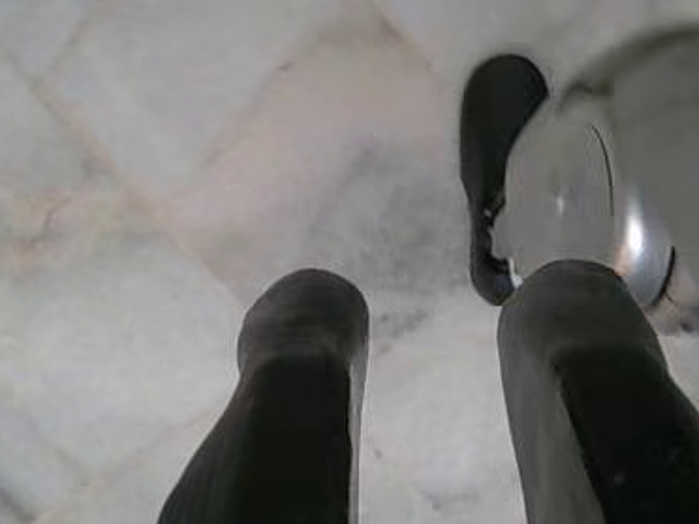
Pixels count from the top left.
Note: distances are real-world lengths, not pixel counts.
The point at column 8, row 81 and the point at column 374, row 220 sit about 0.304 metres from each other.
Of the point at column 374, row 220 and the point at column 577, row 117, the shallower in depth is the point at column 577, row 117.
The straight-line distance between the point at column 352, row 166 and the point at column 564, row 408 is 0.507 metres.
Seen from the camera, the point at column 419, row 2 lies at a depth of 0.542 metres.
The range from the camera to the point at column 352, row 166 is 0.569 metres.
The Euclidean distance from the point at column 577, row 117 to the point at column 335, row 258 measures 0.337 metres.
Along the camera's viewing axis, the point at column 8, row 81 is 0.588 metres out.
